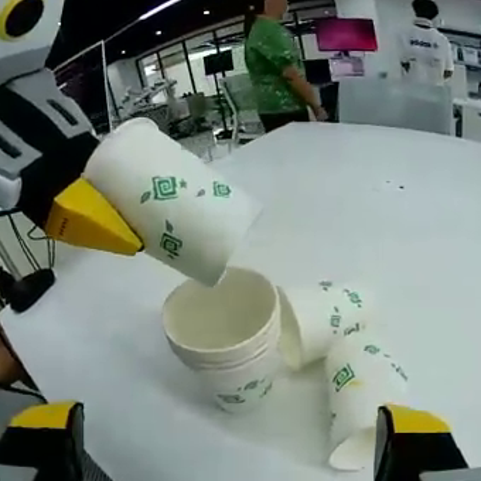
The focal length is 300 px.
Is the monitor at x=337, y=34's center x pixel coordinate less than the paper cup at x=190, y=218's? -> No.
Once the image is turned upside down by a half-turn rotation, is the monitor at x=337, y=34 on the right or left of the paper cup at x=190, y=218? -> Left.
